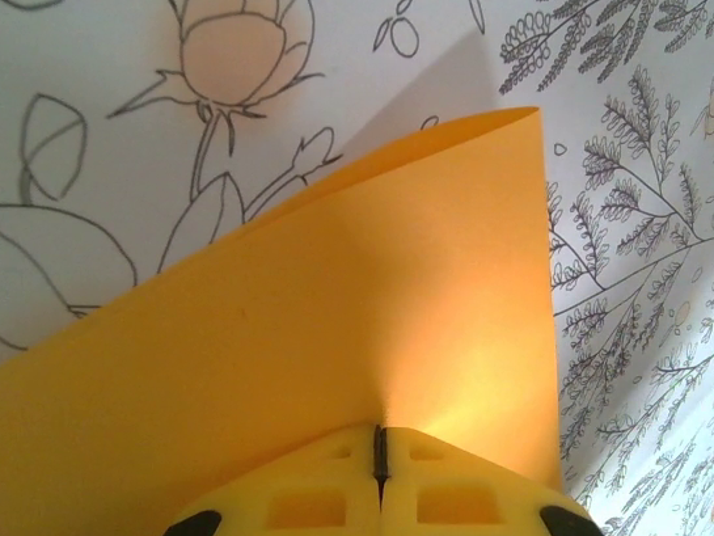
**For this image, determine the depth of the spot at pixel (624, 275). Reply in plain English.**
Approximately 133 millimetres.

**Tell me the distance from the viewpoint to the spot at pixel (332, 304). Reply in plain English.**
Depth: 76 millimetres.

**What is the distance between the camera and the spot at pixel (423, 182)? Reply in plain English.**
Maybe 79 millimetres.

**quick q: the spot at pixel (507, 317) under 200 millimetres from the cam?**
Yes.

